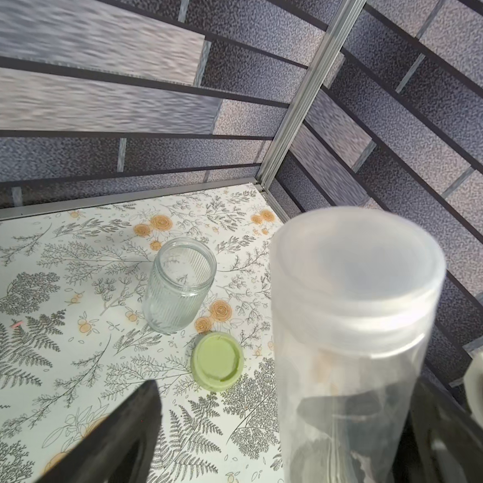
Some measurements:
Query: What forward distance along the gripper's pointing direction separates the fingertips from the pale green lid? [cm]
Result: About 23.9 centimeters.
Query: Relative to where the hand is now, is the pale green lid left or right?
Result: Confirmed: left.
